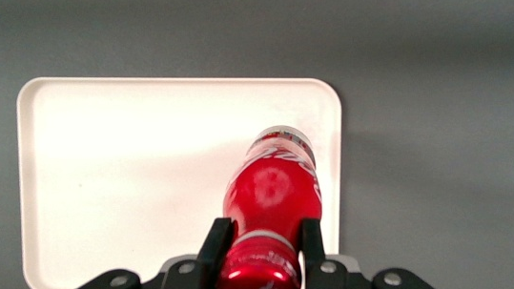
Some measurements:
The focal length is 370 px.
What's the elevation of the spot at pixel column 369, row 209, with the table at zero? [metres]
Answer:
Approx. 0.000 m.
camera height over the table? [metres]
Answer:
Approx. 0.398 m.
